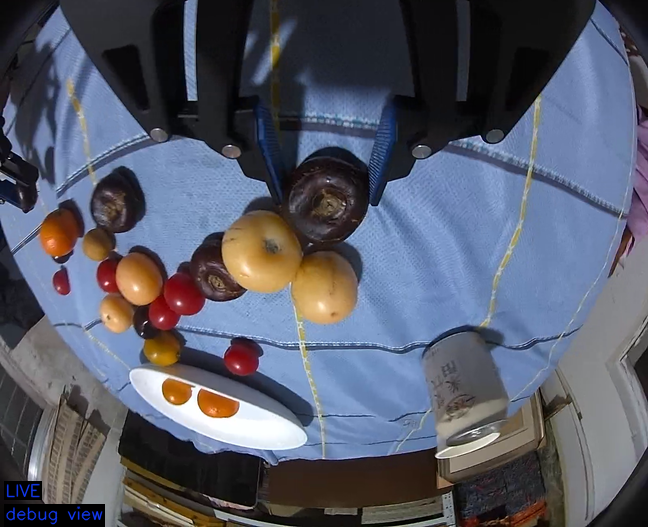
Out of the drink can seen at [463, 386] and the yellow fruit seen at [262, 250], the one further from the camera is the drink can.
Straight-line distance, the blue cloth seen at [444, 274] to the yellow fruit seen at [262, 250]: 4.7 inches.
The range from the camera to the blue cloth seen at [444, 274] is 6.1 inches.
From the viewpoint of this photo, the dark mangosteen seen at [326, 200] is 4.3 inches away.
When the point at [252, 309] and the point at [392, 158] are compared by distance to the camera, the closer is the point at [392, 158].
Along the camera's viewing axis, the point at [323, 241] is 4.7 inches out.
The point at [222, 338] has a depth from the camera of 8.0 inches.
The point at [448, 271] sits 6.1 inches from the camera.
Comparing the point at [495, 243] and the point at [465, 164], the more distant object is the point at [495, 243].
